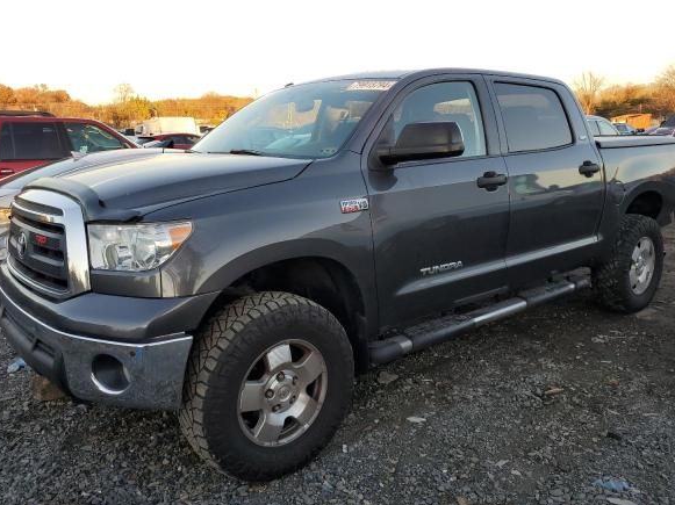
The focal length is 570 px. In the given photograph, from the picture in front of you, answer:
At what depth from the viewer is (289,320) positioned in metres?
2.45

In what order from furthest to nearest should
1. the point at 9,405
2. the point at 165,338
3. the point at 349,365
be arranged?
the point at 9,405
the point at 349,365
the point at 165,338

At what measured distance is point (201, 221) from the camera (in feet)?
7.45

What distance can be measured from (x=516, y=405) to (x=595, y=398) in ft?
1.61

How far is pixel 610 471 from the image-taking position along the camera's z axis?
8.54 feet

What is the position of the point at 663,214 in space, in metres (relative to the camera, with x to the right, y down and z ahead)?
(2.88, -0.34, 4.96)

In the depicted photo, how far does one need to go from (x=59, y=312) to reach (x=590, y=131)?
3.84m

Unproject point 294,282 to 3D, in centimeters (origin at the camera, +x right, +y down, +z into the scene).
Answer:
(-22, 15, 286)

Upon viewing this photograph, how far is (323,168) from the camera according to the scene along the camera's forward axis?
269cm

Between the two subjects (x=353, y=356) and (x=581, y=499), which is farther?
(x=353, y=356)

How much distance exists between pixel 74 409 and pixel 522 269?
9.27ft

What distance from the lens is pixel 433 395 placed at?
11.1 ft

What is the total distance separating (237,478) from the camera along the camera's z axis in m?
2.45

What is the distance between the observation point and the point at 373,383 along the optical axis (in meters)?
3.54

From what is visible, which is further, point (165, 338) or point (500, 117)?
point (500, 117)

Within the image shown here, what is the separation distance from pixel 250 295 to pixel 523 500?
1.47 metres

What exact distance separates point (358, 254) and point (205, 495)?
1.28 m

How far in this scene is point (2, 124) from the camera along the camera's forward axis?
22.3 ft

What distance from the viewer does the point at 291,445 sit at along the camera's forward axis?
2.57 metres

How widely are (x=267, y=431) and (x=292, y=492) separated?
0.29m

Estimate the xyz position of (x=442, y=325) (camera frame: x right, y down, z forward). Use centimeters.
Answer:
(60, 42, 326)

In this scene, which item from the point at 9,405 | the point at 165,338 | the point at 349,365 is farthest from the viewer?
the point at 9,405
